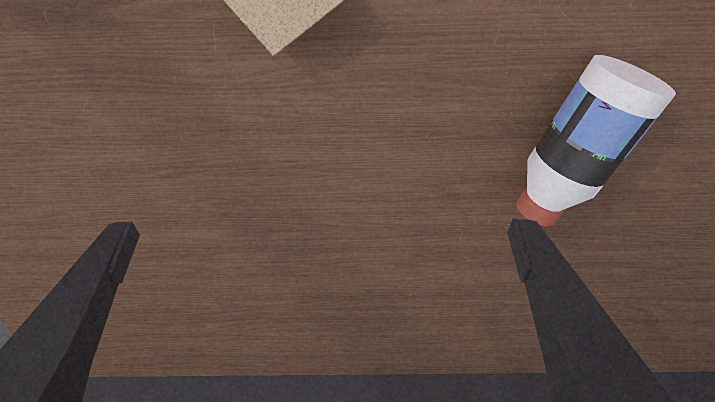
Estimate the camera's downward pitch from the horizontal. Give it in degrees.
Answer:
50
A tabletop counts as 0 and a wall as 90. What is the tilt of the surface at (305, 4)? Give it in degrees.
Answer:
0
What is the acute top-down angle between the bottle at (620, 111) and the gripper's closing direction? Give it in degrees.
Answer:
72
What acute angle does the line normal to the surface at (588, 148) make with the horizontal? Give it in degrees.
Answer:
61
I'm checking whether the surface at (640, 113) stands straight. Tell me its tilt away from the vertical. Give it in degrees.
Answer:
89
